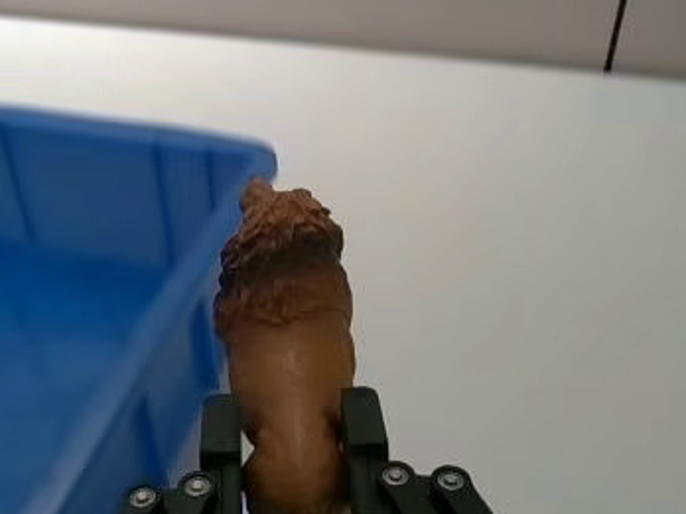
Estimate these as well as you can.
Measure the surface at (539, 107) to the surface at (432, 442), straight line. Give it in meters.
~0.265 meters

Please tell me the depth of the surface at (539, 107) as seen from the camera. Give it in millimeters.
I'd say 484 millimeters.

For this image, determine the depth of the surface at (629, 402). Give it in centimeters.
Its depth is about 30.6 centimeters.

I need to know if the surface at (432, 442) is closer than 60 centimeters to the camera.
Yes.

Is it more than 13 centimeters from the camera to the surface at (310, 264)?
Yes.

